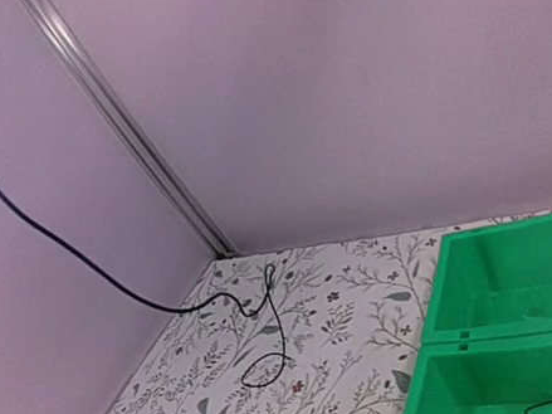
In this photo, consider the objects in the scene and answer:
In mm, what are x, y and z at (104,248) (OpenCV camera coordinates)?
(-281, 65, 664)

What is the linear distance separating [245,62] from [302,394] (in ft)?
1.34

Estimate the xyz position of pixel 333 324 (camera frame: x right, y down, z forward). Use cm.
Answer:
(6.6, 13.3, 47.3)

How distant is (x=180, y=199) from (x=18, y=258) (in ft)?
1.03

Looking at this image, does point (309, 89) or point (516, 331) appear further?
point (309, 89)

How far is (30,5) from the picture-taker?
0.60 m

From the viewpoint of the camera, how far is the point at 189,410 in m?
0.48

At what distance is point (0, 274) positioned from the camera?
0.53m

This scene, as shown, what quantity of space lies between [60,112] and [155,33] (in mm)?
215

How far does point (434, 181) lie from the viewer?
0.53 meters

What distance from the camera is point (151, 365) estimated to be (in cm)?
61.1

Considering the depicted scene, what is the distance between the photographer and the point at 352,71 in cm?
48.3

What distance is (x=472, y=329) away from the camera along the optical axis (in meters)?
0.27

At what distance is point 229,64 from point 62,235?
0.36 meters

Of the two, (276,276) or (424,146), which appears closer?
(424,146)

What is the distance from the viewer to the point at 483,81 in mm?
418

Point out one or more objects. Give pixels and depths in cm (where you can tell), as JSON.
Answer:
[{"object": "black cable", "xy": [53, 237]}, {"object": "green bin", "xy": [523, 325], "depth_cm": 24.2}]
